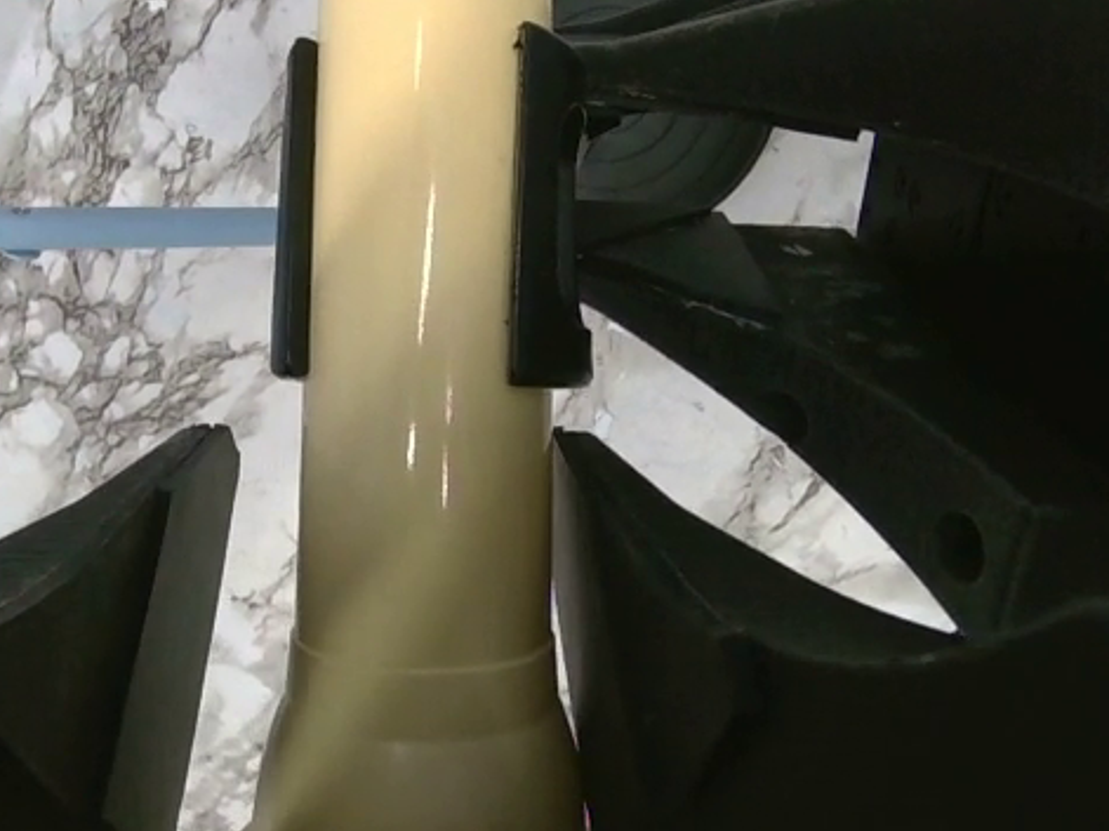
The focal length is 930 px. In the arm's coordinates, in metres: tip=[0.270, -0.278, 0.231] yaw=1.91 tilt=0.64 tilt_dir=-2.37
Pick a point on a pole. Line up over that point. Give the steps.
Pole: at (417, 756)
Going straight down, the gripper lands at: (387, 450)
Error right in the image ≈ 0.020 m
Error up in the image ≈ -0.016 m
Image right, in the arm's axes = (cos(yaw), sin(yaw)) = (cos(1.91), sin(1.91)) = (-0.333, 0.943)
Image up, in the arm's axes = (-sin(yaw), cos(yaw)) = (-0.943, -0.333)
Move = error right × image right + error up × image up = 0.020 × (-0.333, 0.943) + (-0.016) × (-0.943, -0.333) = (0.008, 0.024) m
New position = tip + move = (0.270, -0.278) + (0.008, 0.024) = (0.278, -0.254) m
Length of the move = √(0.008² + 0.024²) = 0.025 m
Lined up already (within 0.02 m)? 0.025 ≥ 0.02, so no
